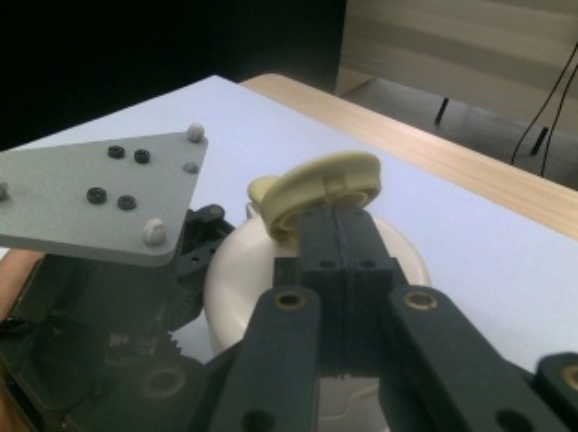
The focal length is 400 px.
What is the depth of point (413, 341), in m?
0.060
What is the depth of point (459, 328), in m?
0.062
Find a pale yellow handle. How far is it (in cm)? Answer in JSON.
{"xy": [323, 193], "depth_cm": 9.9}
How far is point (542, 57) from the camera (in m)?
1.195
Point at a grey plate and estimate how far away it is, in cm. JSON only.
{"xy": [61, 192], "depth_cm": 9.4}
